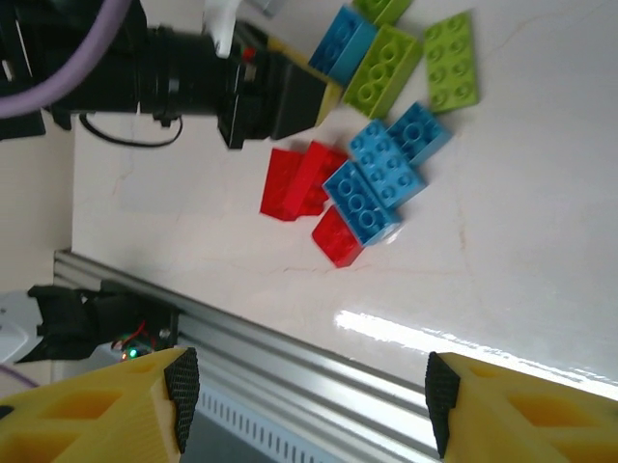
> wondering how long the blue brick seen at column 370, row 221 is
6.7 cm
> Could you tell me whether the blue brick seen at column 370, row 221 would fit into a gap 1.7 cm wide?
No
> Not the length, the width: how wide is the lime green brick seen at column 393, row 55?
3.8 cm
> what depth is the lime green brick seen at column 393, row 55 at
28.4 cm
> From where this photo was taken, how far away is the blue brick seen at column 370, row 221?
29.9 cm
